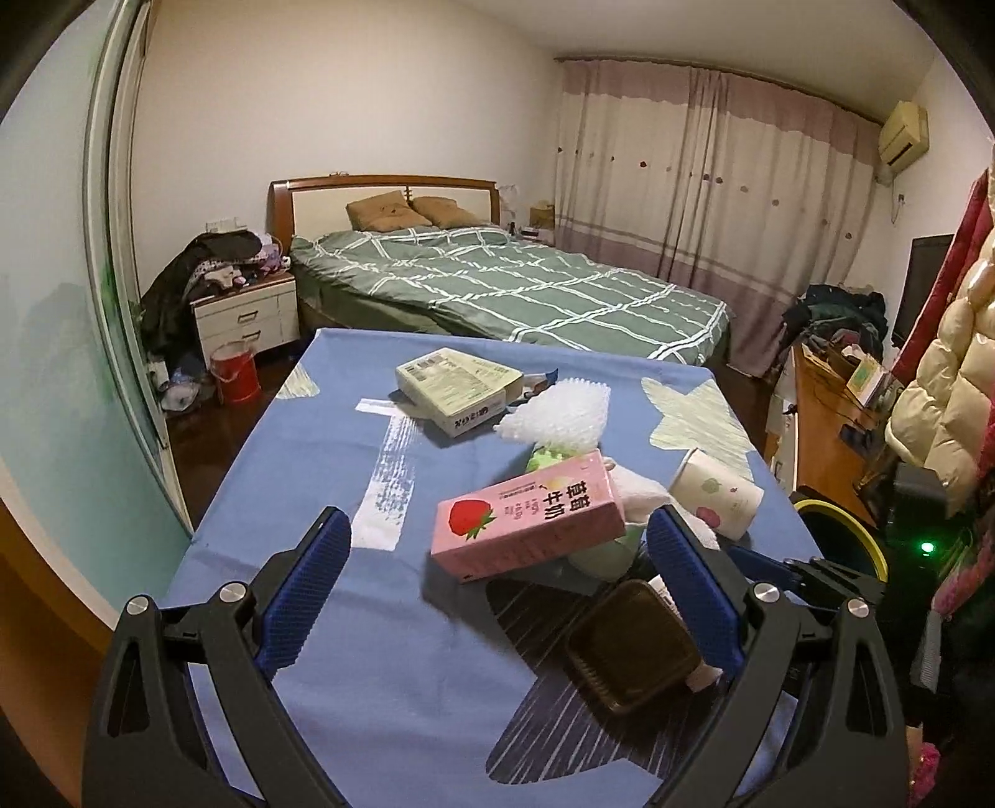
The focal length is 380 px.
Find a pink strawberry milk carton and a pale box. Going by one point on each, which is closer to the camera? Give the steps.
Pink strawberry milk carton: pixel (529, 519), depth ≈ 22.5 cm
Pale box: pixel (458, 386), depth ≈ 41.1 cm
Comparison: 22.5 < 41.1
Closer: pink strawberry milk carton
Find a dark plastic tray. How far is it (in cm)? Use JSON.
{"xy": [632, 647], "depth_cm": 18.4}
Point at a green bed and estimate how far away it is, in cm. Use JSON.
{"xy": [516, 286], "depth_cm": 158.3}
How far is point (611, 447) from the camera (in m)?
0.406
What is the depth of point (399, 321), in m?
1.297
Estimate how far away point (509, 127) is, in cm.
268.0
